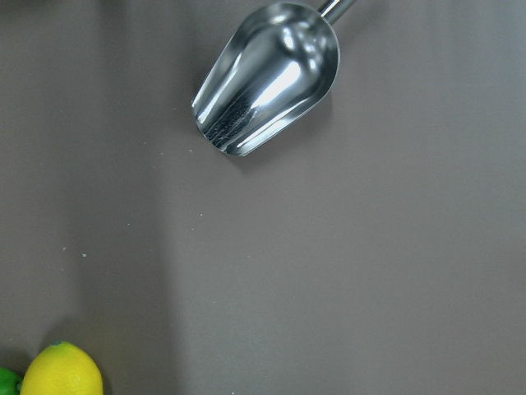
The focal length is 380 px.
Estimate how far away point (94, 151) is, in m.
0.363
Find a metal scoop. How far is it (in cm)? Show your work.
Position in the image: (276, 67)
Edges: (231, 37), (321, 98)
Span in the image = √((321 − 231)² + (98 − 37)²) = 109 px
True span ≈ 9.6 cm
Depth = focal length × true span ÷ span in the image = 380 × 9.6 ÷ 109 = 33.5 cm
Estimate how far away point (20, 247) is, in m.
0.360
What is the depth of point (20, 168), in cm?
35.8
